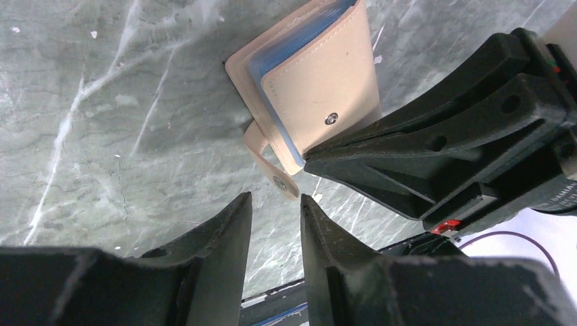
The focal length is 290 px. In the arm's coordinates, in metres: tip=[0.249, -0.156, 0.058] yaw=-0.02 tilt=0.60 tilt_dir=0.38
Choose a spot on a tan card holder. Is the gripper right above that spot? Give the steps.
Tan card holder: at (319, 88)
Where the gripper would land: (234, 149)
Gap right in the image ~ 0.040 m
Gap up in the image ~ 0.042 m
Image right, in the arm's axes = (cos(yaw), sin(yaw)) = (cos(-0.02), sin(-0.02)) = (1.000, -0.020)
Image up, in the arm's axes = (-sin(yaw), cos(yaw)) = (0.020, 1.000)
Move = gap right * image right + gap up * image up = 0.040 * (1.000, -0.020) + 0.042 * (0.020, 1.000) = (0.041, 0.041) m
Goal = tip + move = (0.249, -0.156) + (0.041, 0.041) = (0.290, -0.115) m
Distance to move = sqrt(0.041**2 + 0.041**2) = 0.058 m
Lined up (within 0.02 m)? 0.058 >= 0.02, so no
